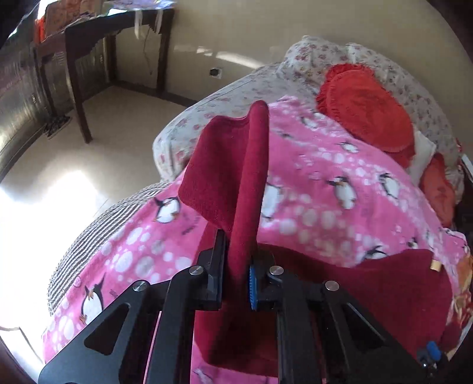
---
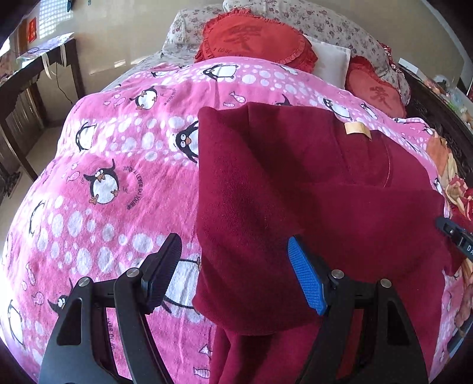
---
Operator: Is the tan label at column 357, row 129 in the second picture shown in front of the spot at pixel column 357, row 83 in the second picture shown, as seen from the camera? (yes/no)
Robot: Yes.
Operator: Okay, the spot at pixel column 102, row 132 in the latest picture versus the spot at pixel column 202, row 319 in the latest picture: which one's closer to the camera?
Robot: The spot at pixel column 202, row 319 in the latest picture.
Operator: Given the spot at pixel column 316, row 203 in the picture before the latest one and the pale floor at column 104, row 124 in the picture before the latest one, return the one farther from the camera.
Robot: The pale floor at column 104, row 124 in the picture before the latest one.
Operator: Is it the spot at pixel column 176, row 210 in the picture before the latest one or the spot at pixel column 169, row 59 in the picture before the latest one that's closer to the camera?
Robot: The spot at pixel column 176, row 210 in the picture before the latest one.
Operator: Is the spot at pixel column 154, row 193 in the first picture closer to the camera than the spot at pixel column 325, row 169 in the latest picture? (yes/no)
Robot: No.
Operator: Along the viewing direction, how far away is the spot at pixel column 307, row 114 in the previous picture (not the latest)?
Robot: 0.411 m.
